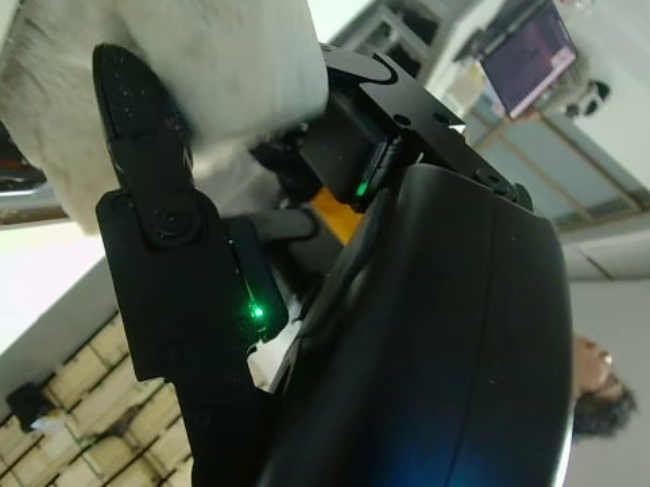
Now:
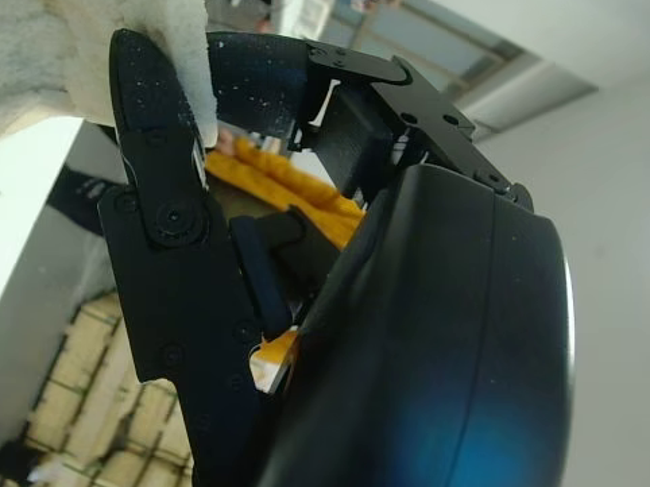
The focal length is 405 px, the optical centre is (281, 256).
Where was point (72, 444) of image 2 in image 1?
[80, 410]
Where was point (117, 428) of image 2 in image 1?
[124, 414]
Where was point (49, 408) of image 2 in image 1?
[77, 368]
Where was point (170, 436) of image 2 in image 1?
[164, 445]
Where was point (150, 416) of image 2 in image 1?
[156, 416]
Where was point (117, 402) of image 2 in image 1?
[134, 390]
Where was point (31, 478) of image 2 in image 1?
[34, 425]
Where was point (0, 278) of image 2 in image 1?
[74, 264]
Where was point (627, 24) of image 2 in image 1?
out of view
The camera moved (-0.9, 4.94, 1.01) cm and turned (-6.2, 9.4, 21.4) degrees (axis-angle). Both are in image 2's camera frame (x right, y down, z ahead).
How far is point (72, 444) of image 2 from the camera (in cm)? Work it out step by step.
Same point in image 1: (80, 410)
Lens distortion: small
With the camera's turn undone = (80, 410) rotated by (6.2, -9.4, -21.4) degrees = (71, 450)
Disparity in y = 450 - 444 = 6 px, too small to triangulate
Depth ~ 308.2 cm
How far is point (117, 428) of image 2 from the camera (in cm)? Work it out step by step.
Same point in image 1: (124, 414)
Lens distortion: small
With the camera's turn undone = (124, 414) rotated by (6.2, -9.4, -21.4) degrees = (117, 434)
Disparity in y = 434 - 428 = 6 px, too small to triangulate
Depth ~ 333.5 cm
